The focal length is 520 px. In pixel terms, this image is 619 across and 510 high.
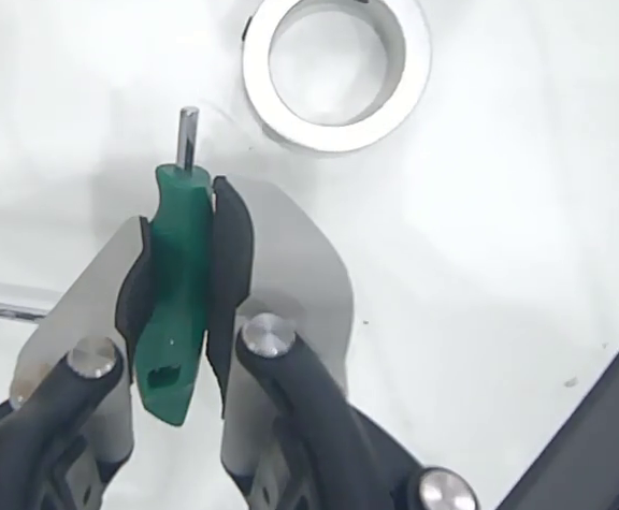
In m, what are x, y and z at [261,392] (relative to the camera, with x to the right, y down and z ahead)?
(-0.008, 0.022, 0.084)

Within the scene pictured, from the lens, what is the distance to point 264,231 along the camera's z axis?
106 mm

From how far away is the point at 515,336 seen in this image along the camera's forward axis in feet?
0.58

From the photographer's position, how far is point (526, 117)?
0.16m

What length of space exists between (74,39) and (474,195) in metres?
0.13

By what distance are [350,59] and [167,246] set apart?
77 millimetres

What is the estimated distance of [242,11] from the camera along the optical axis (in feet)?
0.47

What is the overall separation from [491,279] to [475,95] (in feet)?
0.18

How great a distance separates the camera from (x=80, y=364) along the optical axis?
80 millimetres

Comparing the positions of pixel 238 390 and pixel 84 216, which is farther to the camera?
pixel 84 216

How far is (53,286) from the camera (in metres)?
0.16

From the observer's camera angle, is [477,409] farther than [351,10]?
Yes

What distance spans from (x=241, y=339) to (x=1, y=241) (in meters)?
0.11

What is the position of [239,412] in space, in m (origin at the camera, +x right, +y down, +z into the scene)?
(-0.012, 0.027, 0.089)

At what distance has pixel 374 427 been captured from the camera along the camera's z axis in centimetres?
8.7

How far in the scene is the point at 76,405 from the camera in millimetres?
75

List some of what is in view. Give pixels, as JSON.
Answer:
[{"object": "silver metal ring", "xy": [337, 58]}]

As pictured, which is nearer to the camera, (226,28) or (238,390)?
(238,390)
